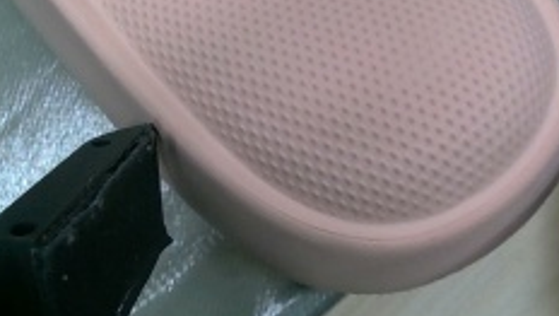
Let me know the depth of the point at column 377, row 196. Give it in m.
Roughly 0.107 meters from the viewpoint.
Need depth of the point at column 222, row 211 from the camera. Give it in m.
Approximately 0.105 meters.
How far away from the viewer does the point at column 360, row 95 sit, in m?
Somewhere near 0.117 meters.
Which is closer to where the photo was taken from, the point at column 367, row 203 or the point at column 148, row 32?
The point at column 367, row 203 is nearer.
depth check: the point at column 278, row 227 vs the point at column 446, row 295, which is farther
Farther: the point at column 446, row 295
